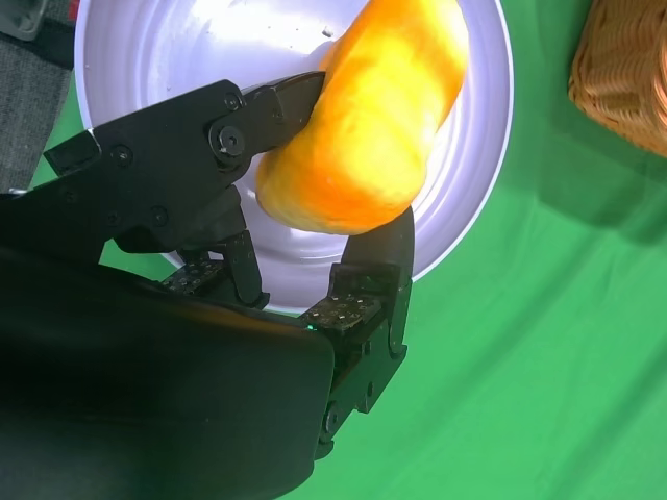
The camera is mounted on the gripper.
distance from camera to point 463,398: 26.0 cm
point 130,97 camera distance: 16.0 cm
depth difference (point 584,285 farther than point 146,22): 11.2 cm
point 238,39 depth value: 17.7 cm
